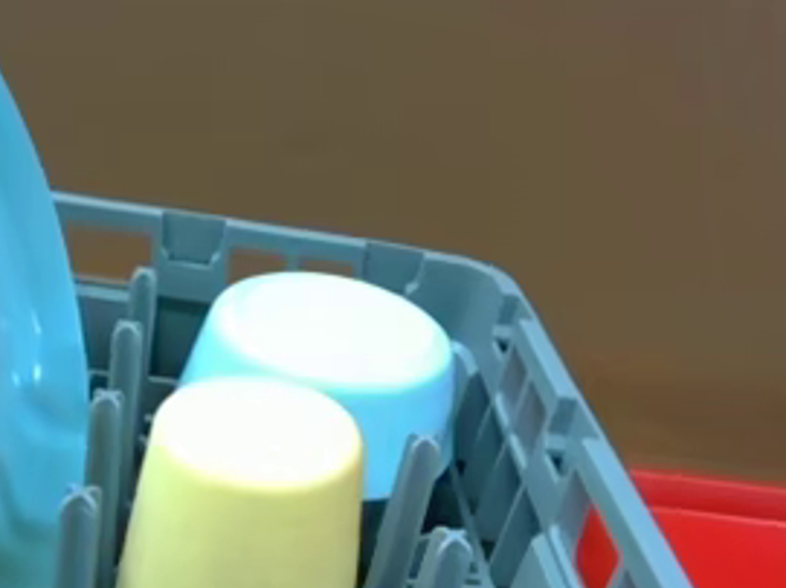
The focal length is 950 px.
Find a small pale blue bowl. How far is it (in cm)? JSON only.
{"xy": [314, 328], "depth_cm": 35.4}
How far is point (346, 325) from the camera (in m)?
0.359
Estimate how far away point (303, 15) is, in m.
0.525
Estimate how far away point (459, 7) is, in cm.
52.5
